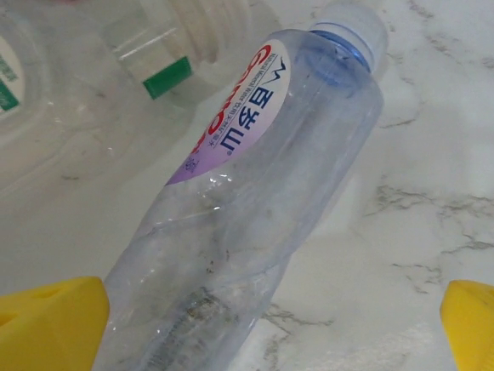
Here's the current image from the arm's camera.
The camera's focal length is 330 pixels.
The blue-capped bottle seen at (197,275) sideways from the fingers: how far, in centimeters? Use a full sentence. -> The arm's lateral step to align the jaws with the blue-capped bottle seen at (197,275) is 2.4 centimeters left.
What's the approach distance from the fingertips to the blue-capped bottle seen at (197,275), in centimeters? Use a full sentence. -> The axial distance from the jaws to the blue-capped bottle seen at (197,275) is 1.0 centimeters.
